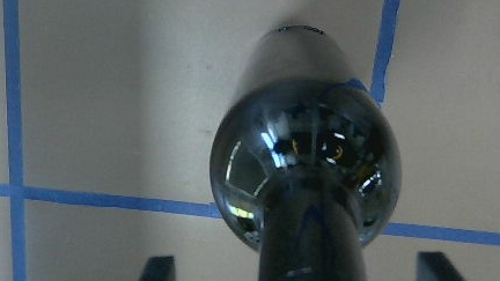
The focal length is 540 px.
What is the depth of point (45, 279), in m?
0.400
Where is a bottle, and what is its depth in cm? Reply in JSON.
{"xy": [304, 149], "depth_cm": 18.2}
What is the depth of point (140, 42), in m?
0.349
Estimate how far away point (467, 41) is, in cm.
33.7
